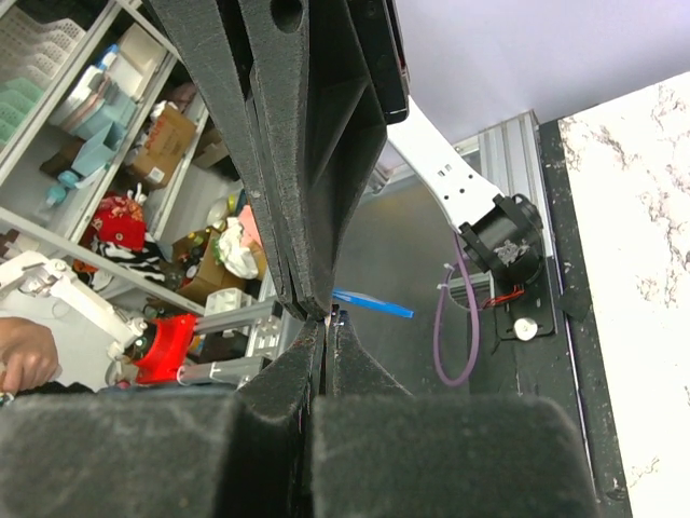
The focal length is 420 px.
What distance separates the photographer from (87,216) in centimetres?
179.9

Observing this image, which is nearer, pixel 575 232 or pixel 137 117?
pixel 575 232

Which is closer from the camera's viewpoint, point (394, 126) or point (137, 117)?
point (394, 126)

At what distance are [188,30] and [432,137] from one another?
0.39m

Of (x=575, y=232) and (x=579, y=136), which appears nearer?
(x=575, y=232)

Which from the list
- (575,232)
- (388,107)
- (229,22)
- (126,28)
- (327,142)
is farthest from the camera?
(126,28)

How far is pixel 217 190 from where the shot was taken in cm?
292.6

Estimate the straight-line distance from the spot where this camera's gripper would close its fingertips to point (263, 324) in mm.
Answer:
734

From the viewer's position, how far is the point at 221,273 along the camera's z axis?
213.8cm

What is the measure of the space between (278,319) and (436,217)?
1.199 ft

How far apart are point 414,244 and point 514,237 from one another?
260mm

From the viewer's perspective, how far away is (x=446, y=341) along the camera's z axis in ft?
1.95

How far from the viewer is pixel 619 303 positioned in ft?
1.59

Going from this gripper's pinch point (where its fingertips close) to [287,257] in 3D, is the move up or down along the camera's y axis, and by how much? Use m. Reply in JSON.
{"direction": "up", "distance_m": 0.021}

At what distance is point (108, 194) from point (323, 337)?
214.8cm

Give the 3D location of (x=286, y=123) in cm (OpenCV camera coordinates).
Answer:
(-1.6, -3.6, 11.2)

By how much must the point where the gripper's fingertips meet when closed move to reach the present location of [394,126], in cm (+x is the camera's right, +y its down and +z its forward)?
(5.7, -16.9, 32.1)

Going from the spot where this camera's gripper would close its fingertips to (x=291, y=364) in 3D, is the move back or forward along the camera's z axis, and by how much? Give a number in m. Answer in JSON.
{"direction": "back", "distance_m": 0.055}

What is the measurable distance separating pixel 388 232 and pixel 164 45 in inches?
86.68

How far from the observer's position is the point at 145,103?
2150 millimetres

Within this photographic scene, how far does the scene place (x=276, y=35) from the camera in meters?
0.11

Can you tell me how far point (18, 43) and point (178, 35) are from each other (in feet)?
8.28

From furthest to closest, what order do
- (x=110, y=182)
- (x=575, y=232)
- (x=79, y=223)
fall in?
(x=110, y=182) > (x=79, y=223) > (x=575, y=232)

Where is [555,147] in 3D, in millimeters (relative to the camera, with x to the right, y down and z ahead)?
(320, -176, 647)

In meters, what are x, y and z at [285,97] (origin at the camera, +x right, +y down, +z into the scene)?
(-0.016, -0.043, 0.110)

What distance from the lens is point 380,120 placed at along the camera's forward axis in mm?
157

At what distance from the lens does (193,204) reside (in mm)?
2736
